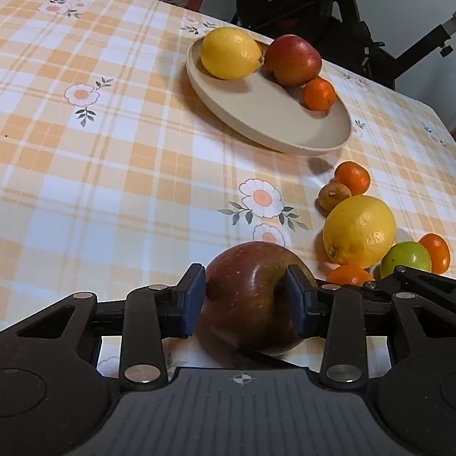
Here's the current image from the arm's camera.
Q: To make space for a caption beside the dark red apple, away from the loose lemon, should the image be padded on the right or left edge?
A: Left
Q: Starting at the tangerine @ (319, 94) in the picture, which direction, left or right, leads horizontally to the dark red apple?
A: Left
Q: Would the camera flash's light be stronger by the time it reached the dark red apple than at the tangerine @ (319, 94)?
A: Yes
Q: To protect a centred gripper from the loose lemon, on which side should a bumper pad go, right or left?
A: Right
